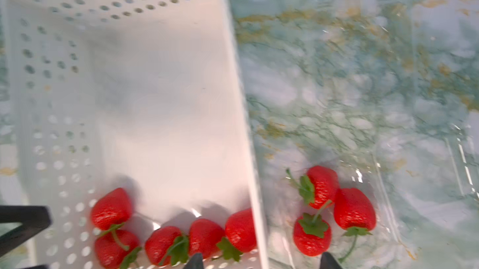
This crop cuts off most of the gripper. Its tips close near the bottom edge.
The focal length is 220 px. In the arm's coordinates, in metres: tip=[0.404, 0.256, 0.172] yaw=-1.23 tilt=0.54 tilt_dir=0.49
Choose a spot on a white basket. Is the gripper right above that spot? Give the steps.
White basket: at (131, 113)
Spot straight below the gripper: (263, 216)
Gap right in the image ~ -0.166 m
Gap up in the image ~ 0.093 m
Image right, in the arm's axes = (cos(yaw), sin(yaw)) = (cos(-1.23), sin(-1.23)) = (0.334, -0.942)
Image up, in the arm's axes = (-sin(yaw), cos(yaw)) = (0.942, 0.334)
Move = gap right * image right + gap up * image up = -0.166 * (0.334, -0.942) + 0.093 * (0.942, 0.334) = (0.032, 0.187) m
Target = tip + move = (0.404, 0.256) + (0.032, 0.187) = (0.436, 0.443) m
Length of the move = sqrt(0.032**2 + 0.187**2) = 0.190 m
Lined up (within 0.02 m)? 0.190 >= 0.02, so no
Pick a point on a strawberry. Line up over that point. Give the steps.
Strawberry: at (111, 211)
Spot straight below the gripper: (263, 216)
Gap right in the image ~ -0.176 m
Gap up in the image ~ -0.016 m, ignoring height (the point only appears above the landing spot because of the viewpoint)
Image right, in the arm's axes = (cos(yaw), sin(yaw)) = (cos(-1.23), sin(-1.23)) = (0.334, -0.942)
Image up, in the arm's axes = (-sin(yaw), cos(yaw)) = (0.942, 0.334)
Move = gap right * image right + gap up * image up = -0.176 * (0.334, -0.942) + (-0.016) * (0.942, 0.334) = (-0.074, 0.160) m
Target = tip + move = (0.404, 0.256) + (-0.074, 0.160) = (0.330, 0.416) m
Length of the move = sqrt((-0.074)**2 + 0.160**2) = 0.176 m
Lined up before the move (within 0.02 m)? 0.176 >= 0.02, so no
